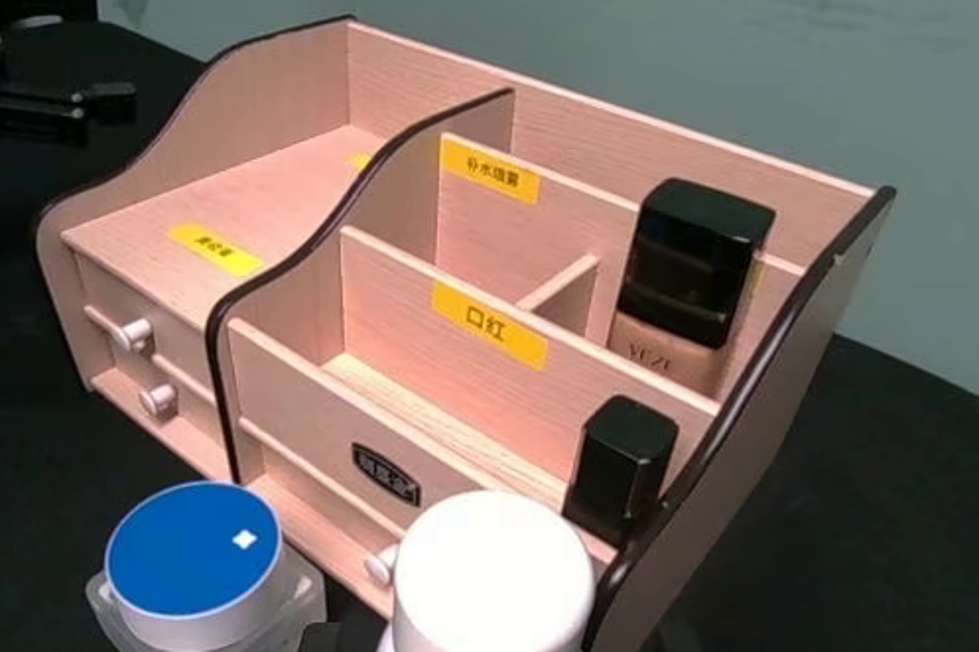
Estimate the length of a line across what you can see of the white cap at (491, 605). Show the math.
Real size ~ 3.3 cm
Endpoints: (397, 602), (590, 610)
Size in pixels = sqrt((590 - 397)**2 + (610 - 602)**2) = 193 px
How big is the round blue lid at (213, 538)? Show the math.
Real size ~ 5.1 cm
Endpoints: (114, 588), (271, 510)
Size in pixels = sqrt((271 - 114)**2 + (588 - 510)**2) = 175 px
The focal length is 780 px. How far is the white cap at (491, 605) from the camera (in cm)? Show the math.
Depth = focal length * real size / size in pixels = 780 * 3.3 / 193 = 13.3 cm
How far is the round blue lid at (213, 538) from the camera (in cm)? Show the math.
Depth = focal length * real size / size in pixels = 780 * 5.1 / 175 = 22.7 cm
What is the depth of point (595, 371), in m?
0.248
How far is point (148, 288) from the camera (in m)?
0.297
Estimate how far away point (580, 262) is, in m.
0.297
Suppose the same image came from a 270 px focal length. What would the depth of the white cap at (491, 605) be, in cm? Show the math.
Depth = focal length * real size / size in pixels = 270 * 3.3 / 193 = 4.6 cm
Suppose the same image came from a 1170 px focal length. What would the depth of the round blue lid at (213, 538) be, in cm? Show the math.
Depth = focal length * real size / size in pixels = 1170 * 5.1 / 175 = 34.1 cm
